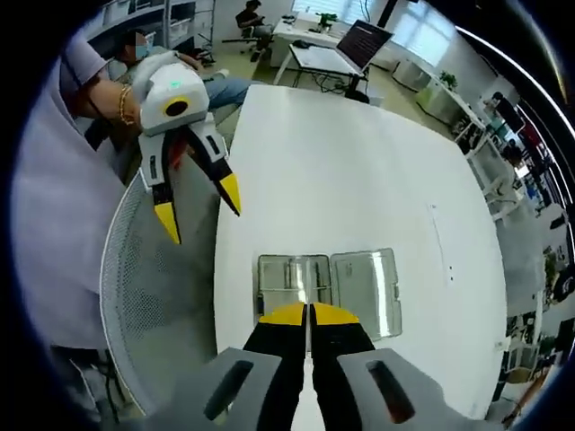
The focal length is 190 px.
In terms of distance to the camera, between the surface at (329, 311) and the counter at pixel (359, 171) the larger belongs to the counter at pixel (359, 171).
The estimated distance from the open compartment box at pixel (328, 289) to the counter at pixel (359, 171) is 32.3 cm.
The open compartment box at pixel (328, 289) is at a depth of 29.3 cm.
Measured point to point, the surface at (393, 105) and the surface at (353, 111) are 254.6 cm apart.
